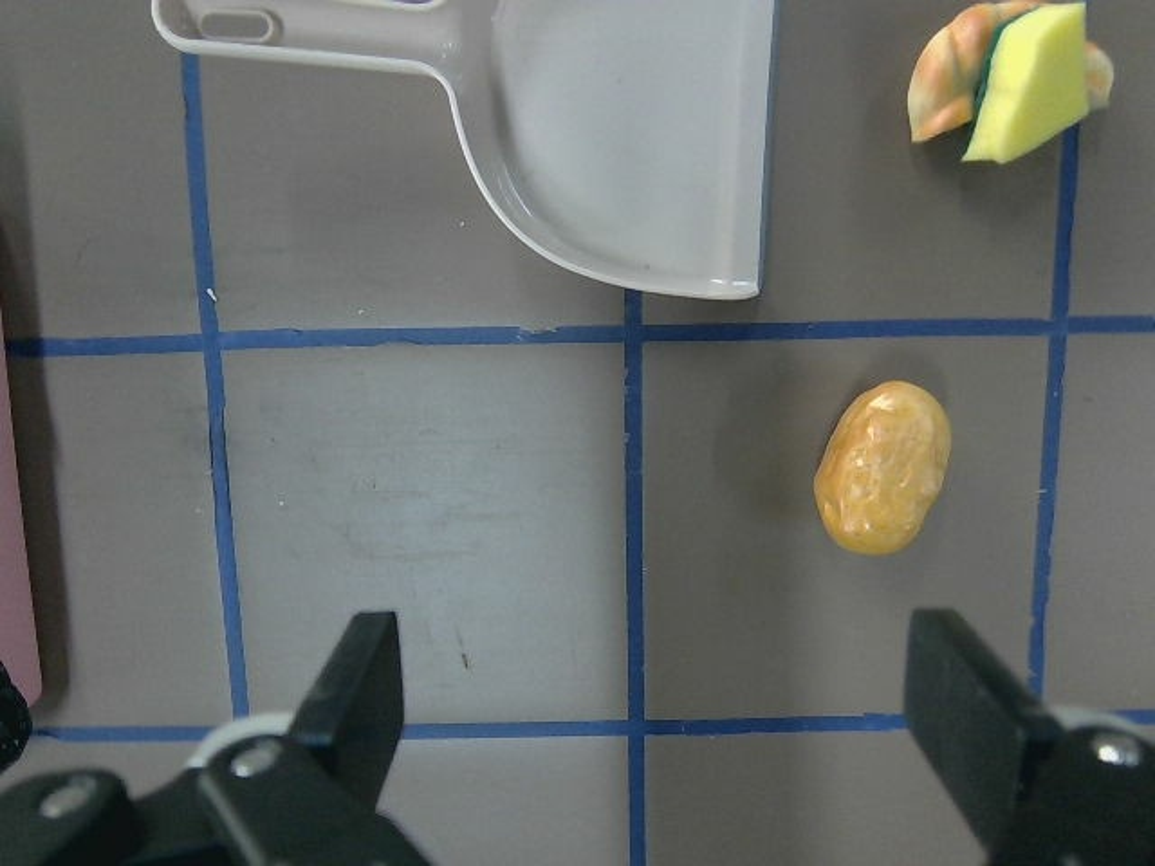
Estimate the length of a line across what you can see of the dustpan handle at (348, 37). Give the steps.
Physical size ≈ 13.2 cm
Opposite edges: (163, 37), (459, 37)
Size in pixels = 459 − 163 = 296 px
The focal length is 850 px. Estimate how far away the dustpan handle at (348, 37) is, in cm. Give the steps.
Depth = focal length × physical size / size in pixels = 850 × 13.2 / 296 = 37.9 cm
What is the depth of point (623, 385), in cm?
47.8
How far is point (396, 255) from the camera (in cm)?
46.8
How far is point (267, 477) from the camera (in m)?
0.487
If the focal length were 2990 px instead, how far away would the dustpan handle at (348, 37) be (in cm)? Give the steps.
Depth = focal length × physical size / size in pixels = 2990 × 13.2 / 296 = 133.3 cm
